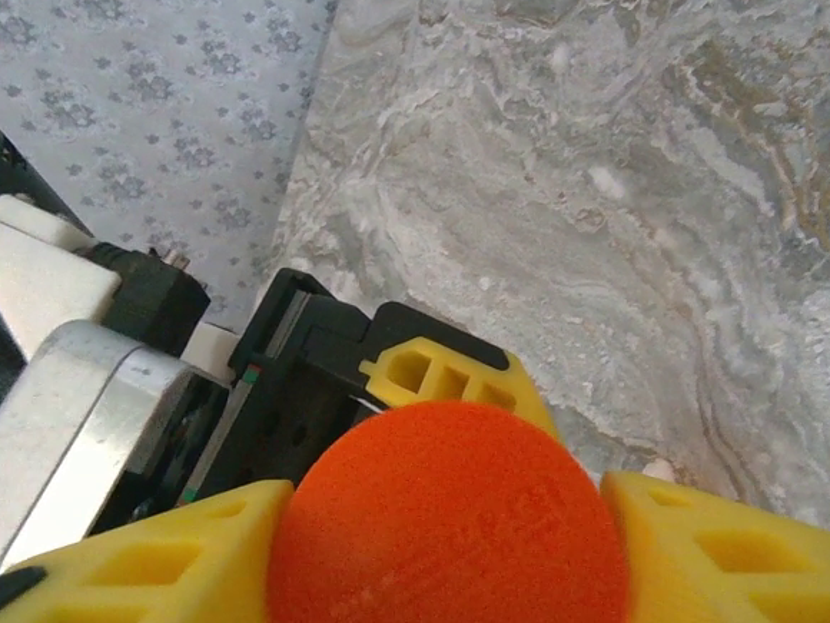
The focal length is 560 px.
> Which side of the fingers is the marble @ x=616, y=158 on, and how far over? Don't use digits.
right: eleven centimetres
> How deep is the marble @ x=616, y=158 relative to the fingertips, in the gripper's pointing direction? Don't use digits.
twenty-nine centimetres
